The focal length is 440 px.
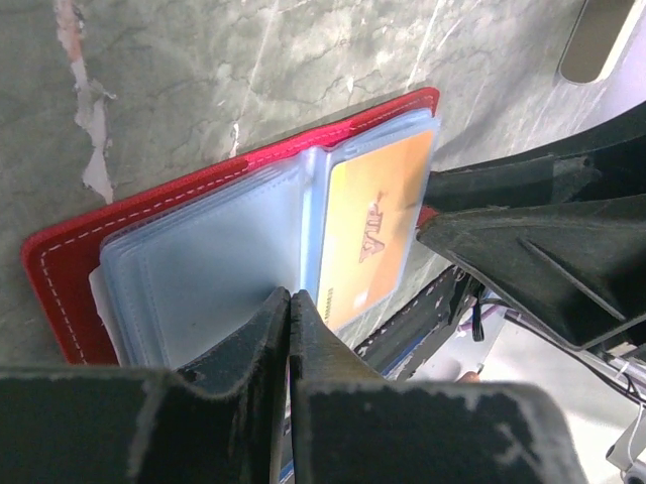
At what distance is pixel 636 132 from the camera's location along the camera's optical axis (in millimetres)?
170

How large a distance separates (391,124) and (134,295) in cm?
11.1

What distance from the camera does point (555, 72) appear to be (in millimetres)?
315

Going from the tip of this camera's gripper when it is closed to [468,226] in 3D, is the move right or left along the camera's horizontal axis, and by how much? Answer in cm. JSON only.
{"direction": "right", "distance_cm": 6.6}

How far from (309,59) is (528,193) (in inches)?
4.47

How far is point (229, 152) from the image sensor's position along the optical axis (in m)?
0.116

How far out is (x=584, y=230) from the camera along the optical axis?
15.8cm

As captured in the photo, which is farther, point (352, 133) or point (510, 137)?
point (510, 137)

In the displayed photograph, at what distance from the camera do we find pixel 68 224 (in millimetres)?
90

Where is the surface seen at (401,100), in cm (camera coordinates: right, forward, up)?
(3.0, 16.8, 5.4)

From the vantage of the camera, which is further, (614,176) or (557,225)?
(614,176)

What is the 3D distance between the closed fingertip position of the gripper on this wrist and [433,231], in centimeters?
6.4

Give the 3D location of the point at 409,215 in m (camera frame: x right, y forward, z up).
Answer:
(0.039, 0.201, 0.012)

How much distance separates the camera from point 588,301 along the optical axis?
177 millimetres

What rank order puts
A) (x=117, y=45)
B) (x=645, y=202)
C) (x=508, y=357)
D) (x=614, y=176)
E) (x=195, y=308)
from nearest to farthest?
(x=117, y=45) < (x=195, y=308) < (x=645, y=202) < (x=614, y=176) < (x=508, y=357)

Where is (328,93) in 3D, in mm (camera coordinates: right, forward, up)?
(2, 136, 46)

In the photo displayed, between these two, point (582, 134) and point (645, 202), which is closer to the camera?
point (645, 202)

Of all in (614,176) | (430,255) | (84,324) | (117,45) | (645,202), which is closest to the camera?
(117,45)

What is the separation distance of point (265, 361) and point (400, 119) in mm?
118

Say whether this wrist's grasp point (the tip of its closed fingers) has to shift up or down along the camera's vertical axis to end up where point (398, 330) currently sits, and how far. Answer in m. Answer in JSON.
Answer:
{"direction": "down", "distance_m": 0.045}

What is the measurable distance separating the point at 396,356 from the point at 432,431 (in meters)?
0.320

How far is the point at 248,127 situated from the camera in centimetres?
11.8

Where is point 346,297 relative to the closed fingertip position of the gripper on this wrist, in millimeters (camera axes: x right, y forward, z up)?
(22, 47, -7)

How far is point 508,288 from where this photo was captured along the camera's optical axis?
18.0 cm

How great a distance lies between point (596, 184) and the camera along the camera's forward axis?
17.9cm

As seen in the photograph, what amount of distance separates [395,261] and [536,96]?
0.183 m

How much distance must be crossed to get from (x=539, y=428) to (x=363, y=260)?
159 mm
